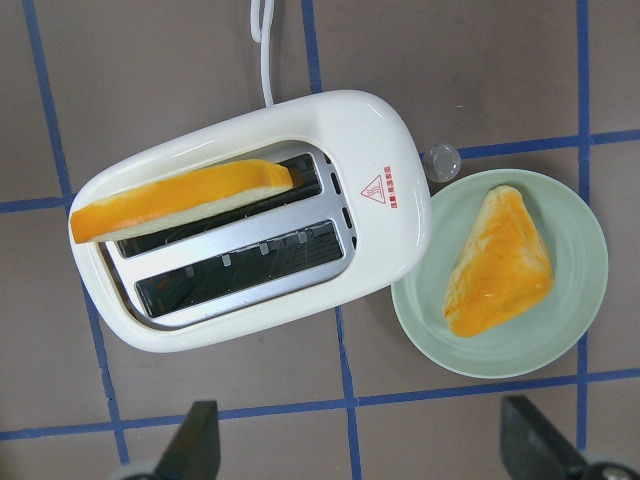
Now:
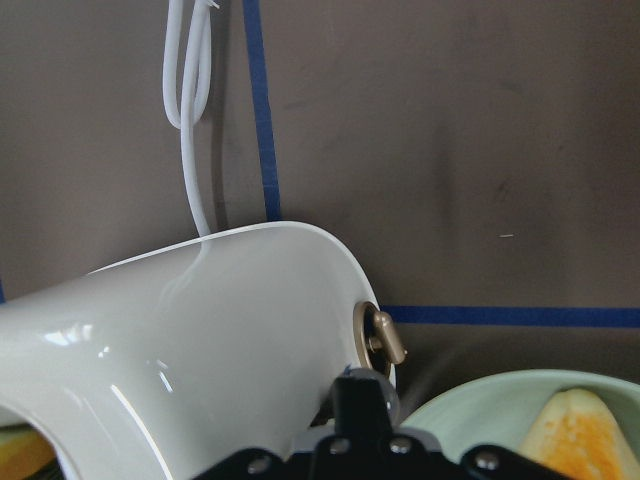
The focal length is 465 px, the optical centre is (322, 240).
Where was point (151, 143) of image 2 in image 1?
[223, 55]
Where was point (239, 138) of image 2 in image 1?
[293, 51]
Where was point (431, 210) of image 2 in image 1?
[418, 94]
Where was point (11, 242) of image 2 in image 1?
[81, 140]
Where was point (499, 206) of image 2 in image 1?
[455, 89]
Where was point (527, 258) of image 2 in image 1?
[470, 118]
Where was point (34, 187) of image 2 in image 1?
[109, 92]
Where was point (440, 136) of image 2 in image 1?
[422, 49]
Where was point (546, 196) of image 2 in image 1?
[478, 82]
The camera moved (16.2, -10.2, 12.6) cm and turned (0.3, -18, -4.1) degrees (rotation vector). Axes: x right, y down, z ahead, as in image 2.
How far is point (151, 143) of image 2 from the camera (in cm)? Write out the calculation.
Same point in image 1: (223, 55)
Lens distortion: small
Corrected for the turn = (223, 55) rotated by (-0.3, 18, 4.1) degrees = (384, 59)
Shift in x = 384 - 151 = 233 px
Pixels from centre = 384 - 322 = 62 px
Depth = (focal length * move right - pixels from centre * move ahead) / shift = (465 * 16.2 - 62 * 12.6) / 233 = (7533 - 781.2) / 233 = 6751.8 / 233 = 29.0 cm
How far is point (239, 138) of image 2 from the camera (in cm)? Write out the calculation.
Same point in image 1: (293, 51)
Lens distortion: small
Corrected for the turn = (293, 51) rotated by (-0.3, 18, 4.1) degrees = (456, 51)
Shift in x = 456 - 239 = 217 px
Pixels from centre = 456 - 322 = 134 px
Depth = (focal length * move right - pixels from centre * move ahead) / shift = (465 * 16.2 - 134 * 12.6) / 217 = (7533 - 1688.4) / 217 = 5844.6 / 217 = 26.9 cm
